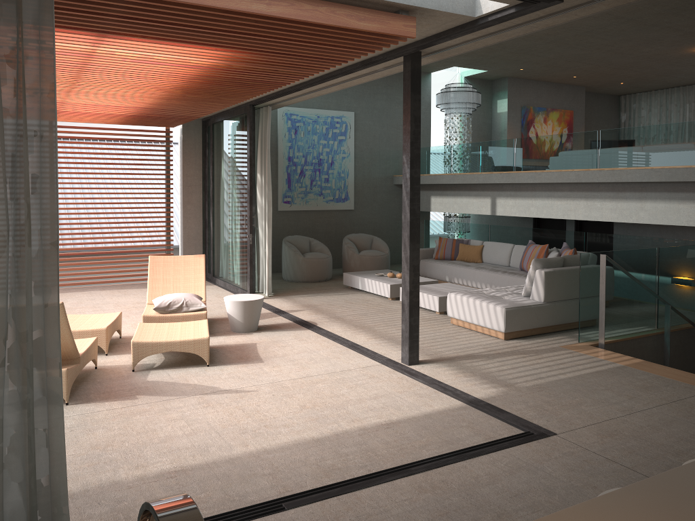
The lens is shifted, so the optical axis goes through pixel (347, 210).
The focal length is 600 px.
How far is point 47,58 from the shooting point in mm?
2353

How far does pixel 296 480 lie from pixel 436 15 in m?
3.30

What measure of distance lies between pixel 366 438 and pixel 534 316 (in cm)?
335

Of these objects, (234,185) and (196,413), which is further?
(234,185)

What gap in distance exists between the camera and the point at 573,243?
32.6ft

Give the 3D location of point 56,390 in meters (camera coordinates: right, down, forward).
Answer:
(-1.16, 0.72, 2.40)

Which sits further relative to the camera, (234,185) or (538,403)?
(234,185)

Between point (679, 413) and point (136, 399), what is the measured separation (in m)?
4.16

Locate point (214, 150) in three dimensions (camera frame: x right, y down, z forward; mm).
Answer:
(-2334, -1049, 10498)

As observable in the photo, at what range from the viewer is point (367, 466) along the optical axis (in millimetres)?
3637

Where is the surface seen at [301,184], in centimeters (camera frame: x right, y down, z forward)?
(-92, -51, 1205)

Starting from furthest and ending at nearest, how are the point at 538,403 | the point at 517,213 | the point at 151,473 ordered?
the point at 517,213 > the point at 538,403 > the point at 151,473

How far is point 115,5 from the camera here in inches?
144

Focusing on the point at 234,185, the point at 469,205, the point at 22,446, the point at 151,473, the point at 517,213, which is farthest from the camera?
the point at 469,205

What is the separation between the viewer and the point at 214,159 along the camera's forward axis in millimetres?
10477

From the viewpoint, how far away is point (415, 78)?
5.57m

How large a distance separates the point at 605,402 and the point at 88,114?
7.90 meters

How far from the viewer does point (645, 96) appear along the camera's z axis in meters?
16.1

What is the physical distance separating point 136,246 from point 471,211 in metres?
6.17

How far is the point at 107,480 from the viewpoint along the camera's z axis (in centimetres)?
345

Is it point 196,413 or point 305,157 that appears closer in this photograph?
point 196,413

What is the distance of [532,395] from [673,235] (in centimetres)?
619

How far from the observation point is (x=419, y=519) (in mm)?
3013
